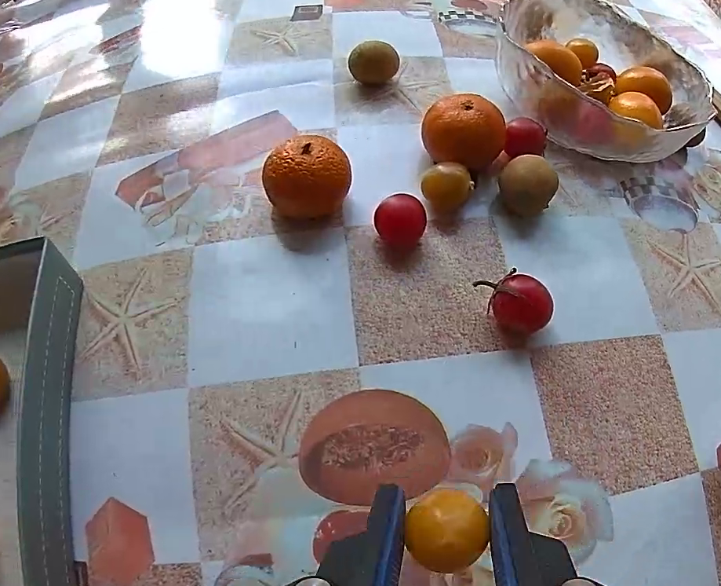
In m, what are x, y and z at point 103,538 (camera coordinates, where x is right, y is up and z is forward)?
(-0.101, -0.084, 0.146)

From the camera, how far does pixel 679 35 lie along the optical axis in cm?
31.9

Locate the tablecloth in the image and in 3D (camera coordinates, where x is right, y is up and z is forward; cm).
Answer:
(254, 308), at (-4.2, -0.5, 18.9)

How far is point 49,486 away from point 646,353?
9.56 inches

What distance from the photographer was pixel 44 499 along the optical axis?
13.2 cm

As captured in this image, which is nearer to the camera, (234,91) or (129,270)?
(129,270)

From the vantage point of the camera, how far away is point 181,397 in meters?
0.172

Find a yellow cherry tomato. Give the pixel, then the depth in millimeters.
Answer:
(446,529), 99 millimeters

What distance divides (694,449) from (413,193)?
167mm

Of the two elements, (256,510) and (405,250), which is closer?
(256,510)

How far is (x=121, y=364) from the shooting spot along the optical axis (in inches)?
7.02

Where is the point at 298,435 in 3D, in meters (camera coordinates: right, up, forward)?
(-0.023, -0.049, 0.165)

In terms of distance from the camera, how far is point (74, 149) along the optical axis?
24.0cm

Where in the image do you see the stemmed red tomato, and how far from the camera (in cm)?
[521, 304], 16.9 cm

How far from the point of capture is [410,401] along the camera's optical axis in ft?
0.559

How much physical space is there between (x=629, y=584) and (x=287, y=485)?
0.132 m

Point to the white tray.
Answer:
(50, 386)

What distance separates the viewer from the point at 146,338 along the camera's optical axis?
18.4cm

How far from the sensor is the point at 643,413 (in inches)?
6.52

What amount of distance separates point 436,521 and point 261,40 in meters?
0.293
